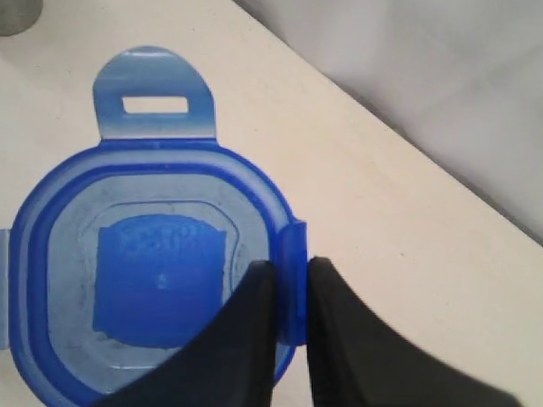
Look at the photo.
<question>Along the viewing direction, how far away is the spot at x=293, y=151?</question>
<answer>0.388 metres.</answer>
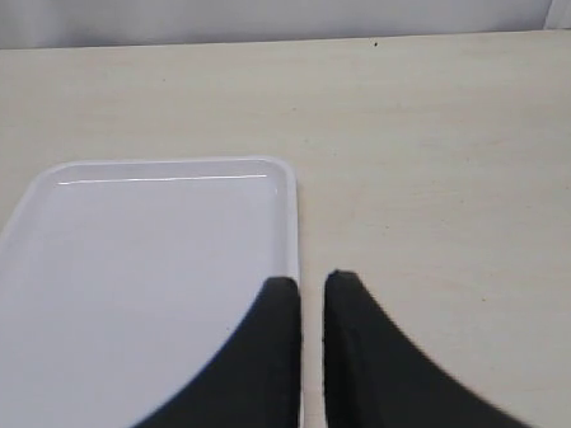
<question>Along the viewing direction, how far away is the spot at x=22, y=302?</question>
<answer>0.390 metres.</answer>
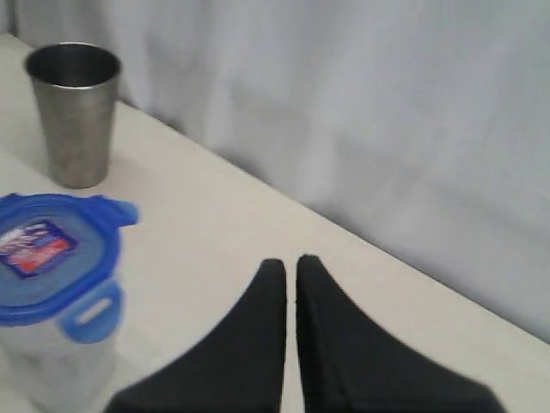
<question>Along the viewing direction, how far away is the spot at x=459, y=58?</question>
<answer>0.381 metres.</answer>
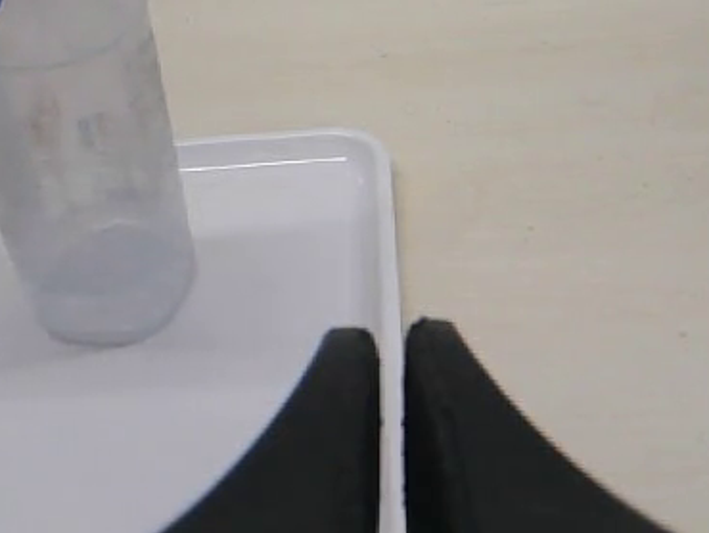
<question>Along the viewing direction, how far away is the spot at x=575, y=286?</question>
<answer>0.384 metres.</answer>
